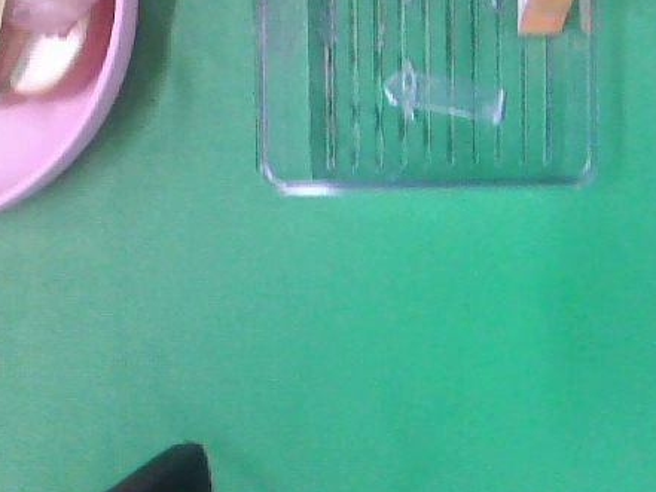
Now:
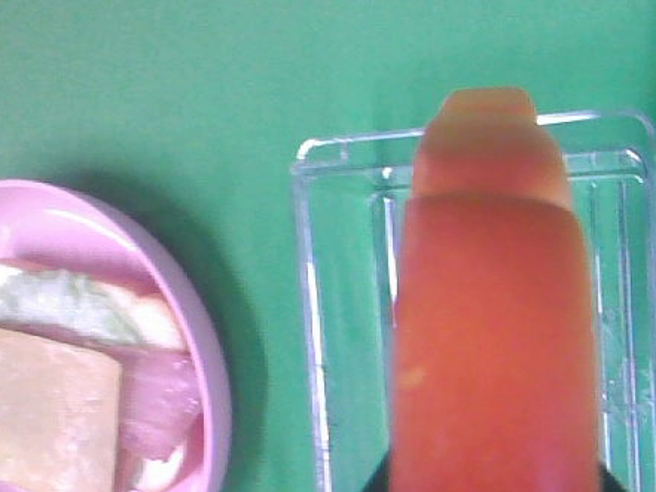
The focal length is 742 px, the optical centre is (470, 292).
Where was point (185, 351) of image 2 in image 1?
out of view
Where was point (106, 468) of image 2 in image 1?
out of view
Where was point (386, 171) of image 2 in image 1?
out of view
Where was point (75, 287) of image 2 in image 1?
out of view
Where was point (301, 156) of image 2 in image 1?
out of view
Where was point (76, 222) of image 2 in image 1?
out of view
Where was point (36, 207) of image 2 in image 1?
out of view
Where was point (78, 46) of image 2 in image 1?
out of view
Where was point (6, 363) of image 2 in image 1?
out of view
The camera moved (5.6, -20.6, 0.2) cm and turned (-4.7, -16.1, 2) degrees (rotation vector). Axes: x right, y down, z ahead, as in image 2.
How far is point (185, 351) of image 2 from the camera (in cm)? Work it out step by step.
Same point in image 1: out of view, so can't triangulate
Depth ~ 33.9 cm
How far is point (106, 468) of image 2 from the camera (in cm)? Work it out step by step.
Same point in image 1: out of view, so can't triangulate
Depth ~ 35.1 cm
